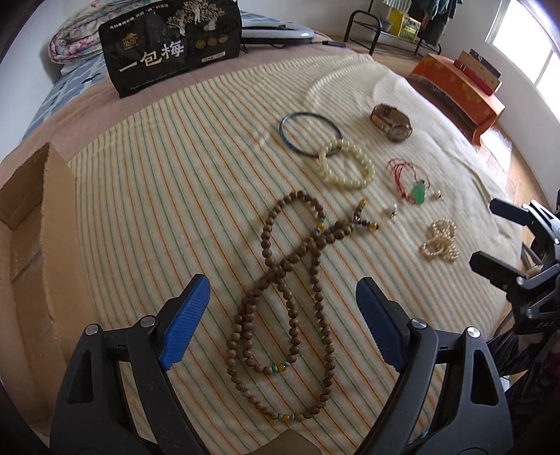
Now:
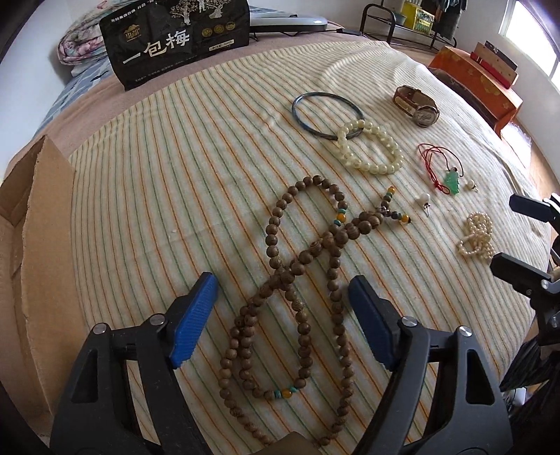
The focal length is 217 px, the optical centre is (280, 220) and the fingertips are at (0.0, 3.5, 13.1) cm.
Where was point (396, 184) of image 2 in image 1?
[367, 196]
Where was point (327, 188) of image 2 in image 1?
[309, 200]
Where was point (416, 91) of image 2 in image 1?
[392, 109]
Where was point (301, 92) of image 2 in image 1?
[288, 111]
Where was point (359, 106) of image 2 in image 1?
[339, 125]
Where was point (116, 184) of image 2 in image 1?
[122, 194]
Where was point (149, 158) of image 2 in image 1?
[152, 170]
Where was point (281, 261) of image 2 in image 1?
[274, 260]
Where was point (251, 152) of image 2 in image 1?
[245, 168]
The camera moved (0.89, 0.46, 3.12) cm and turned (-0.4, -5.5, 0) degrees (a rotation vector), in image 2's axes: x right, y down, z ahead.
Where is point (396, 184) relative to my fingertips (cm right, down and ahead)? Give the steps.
In image 1: (367, 196)
Lens distortion: too large to triangulate
Estimated depth: about 14.9 cm
Right of the camera: about 8.9 cm
Down from the camera: about -2.8 cm
Offset = (right, down, depth) - fingertips = (8.9, -2.8, 14.9) - (0.0, 3.5, 13.1) = (8.9, -6.3, 1.8) cm
Between the fingers? no
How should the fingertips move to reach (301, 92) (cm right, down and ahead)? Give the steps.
In image 1: (288, 111)
Lens distortion: too large to triangulate
Estimated depth: about 19.8 cm
Right of the camera: about 2.2 cm
Down from the camera: about -13.5 cm
Offset = (right, down, depth) - fingertips = (2.2, -13.5, 19.8) - (0.0, 3.5, 13.1) = (2.2, -17.0, 6.7) cm
Between the fingers? no
